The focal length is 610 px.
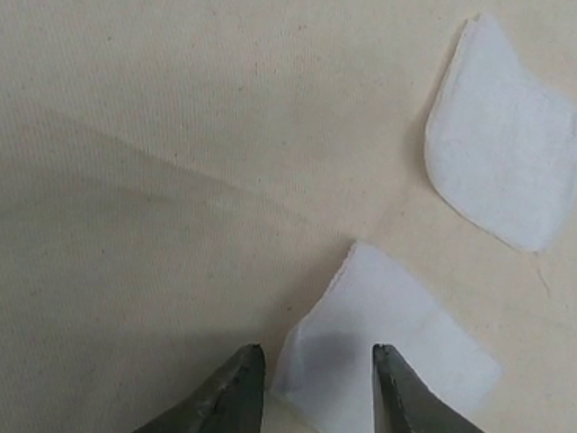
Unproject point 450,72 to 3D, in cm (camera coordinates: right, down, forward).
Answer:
(4.4, -3.9, 16.4)

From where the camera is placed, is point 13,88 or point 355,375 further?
point 355,375

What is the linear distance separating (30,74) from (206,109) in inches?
1.34

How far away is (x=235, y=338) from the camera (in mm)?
145

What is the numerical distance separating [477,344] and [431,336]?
18mm

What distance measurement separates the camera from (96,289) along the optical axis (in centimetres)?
13.0

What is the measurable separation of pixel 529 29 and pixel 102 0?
11.9cm

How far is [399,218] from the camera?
163 millimetres

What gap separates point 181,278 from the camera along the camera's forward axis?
138 millimetres

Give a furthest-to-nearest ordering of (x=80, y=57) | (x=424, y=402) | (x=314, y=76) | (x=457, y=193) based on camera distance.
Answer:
(x=457, y=193) → (x=314, y=76) → (x=80, y=57) → (x=424, y=402)

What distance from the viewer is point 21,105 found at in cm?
12.2

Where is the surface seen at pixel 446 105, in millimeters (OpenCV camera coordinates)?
(43, -30, 163)

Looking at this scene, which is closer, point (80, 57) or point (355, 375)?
point (80, 57)

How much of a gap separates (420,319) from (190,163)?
0.077 meters

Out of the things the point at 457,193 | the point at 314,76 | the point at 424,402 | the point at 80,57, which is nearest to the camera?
the point at 424,402

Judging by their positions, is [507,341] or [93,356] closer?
[93,356]

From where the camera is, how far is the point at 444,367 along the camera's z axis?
0.172 m

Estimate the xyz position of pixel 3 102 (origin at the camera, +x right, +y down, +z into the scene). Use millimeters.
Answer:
(-53, -21, 120)

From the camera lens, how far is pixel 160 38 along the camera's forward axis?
0.433ft

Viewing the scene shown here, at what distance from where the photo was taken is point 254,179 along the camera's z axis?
143 millimetres

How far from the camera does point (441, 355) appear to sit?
0.171 meters

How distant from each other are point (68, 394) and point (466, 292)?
0.357 ft
